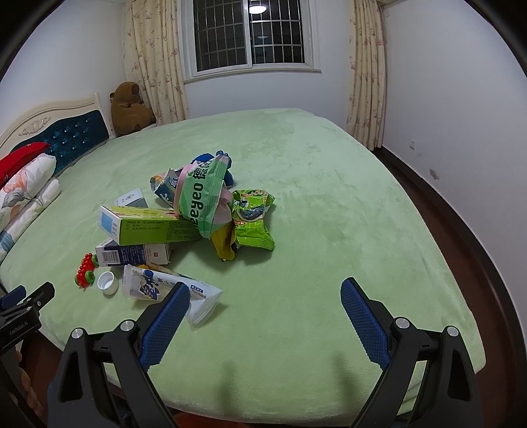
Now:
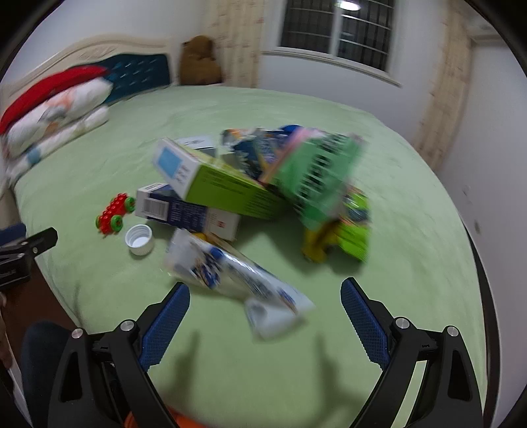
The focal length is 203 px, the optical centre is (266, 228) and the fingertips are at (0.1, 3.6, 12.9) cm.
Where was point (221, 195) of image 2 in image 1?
[143, 234]
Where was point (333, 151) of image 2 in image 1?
[203, 177]
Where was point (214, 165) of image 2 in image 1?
[134, 215]
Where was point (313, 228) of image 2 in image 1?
[211, 236]
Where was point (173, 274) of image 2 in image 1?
[131, 297]
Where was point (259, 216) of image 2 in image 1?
[181, 240]
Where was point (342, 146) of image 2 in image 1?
[207, 170]
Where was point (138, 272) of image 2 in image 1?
[112, 306]
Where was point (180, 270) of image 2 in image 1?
[134, 293]
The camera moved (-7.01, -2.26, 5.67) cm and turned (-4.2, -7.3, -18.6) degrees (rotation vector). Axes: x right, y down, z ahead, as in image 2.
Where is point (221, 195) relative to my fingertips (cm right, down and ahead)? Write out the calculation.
In image 1: (143, 234)
Lens distortion: too large to triangulate
Depth by eye ≈ 16.1 cm
Right of the camera ≈ -3.7 cm
Down from the camera ≈ -2.7 cm
Offset = (right, down, depth) - fingertips = (-3.7, -2.7, 16.1) - (0.1, 3.6, 12.9) = (-3.8, -6.3, 3.2) cm
Between the fingers? no
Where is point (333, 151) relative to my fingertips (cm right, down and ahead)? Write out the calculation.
In image 1: (203, 177)
Lens distortion: too large to triangulate
Depth by eye ≈ 14.6 cm
Right of the camera ≈ 5.3 cm
Down from the camera ≈ -6.1 cm
Offset = (right, down, depth) - fingertips = (5.3, -6.1, 14.6) - (0.1, 3.6, 12.9) = (5.2, -9.7, 1.7) cm
Between the fingers? no
